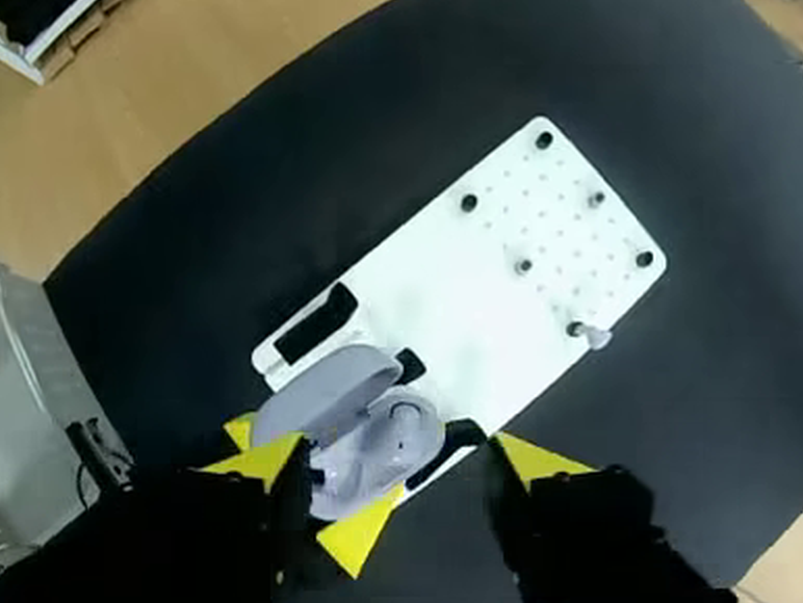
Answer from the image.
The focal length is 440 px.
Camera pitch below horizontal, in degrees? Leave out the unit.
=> 86
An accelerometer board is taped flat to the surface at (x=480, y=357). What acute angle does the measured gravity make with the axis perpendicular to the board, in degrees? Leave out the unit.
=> 0
